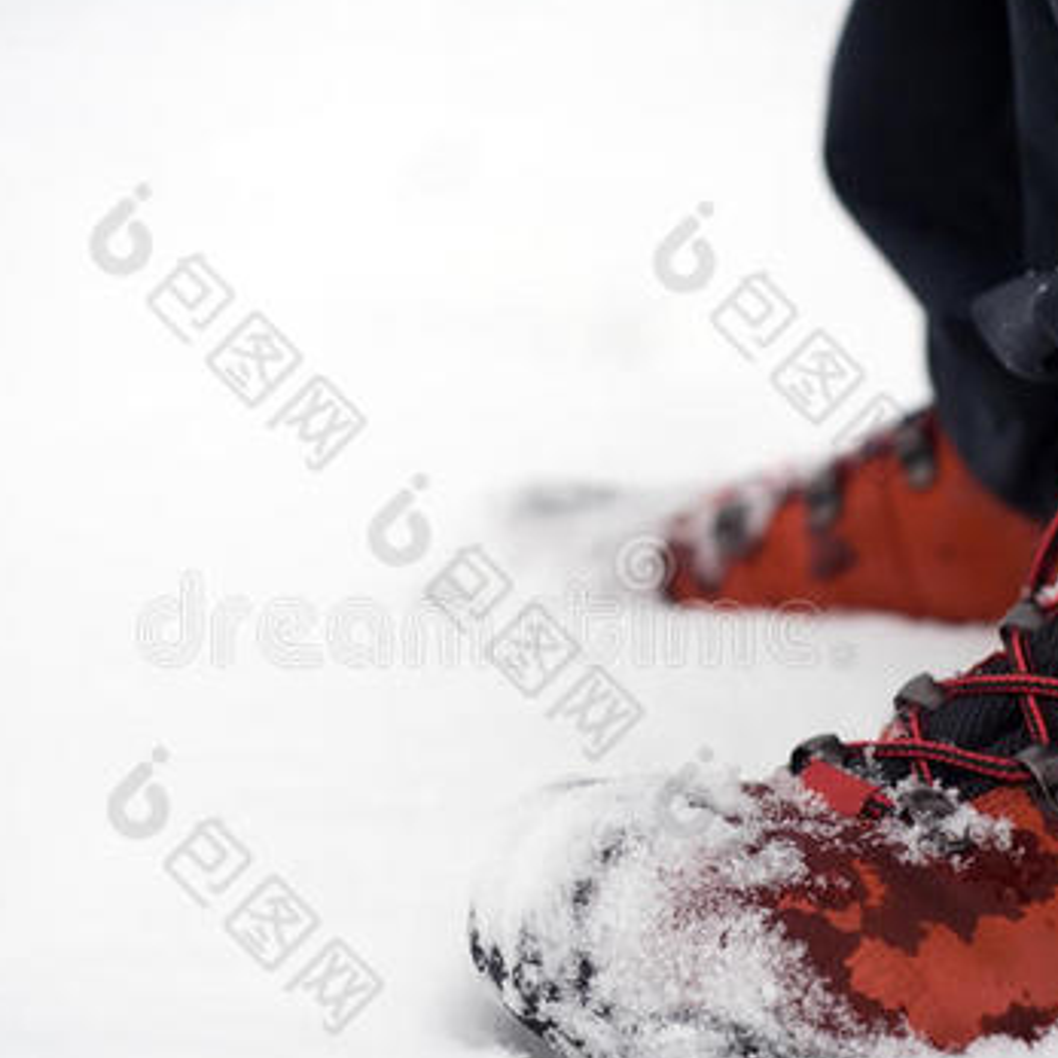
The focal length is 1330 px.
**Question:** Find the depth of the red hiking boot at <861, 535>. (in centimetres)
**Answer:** 52.0 cm

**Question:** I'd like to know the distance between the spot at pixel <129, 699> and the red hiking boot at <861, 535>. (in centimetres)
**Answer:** 28.6 cm

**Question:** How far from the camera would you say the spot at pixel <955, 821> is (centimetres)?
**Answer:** 33.6 cm

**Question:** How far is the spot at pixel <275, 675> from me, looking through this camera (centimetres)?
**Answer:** 49.9 cm

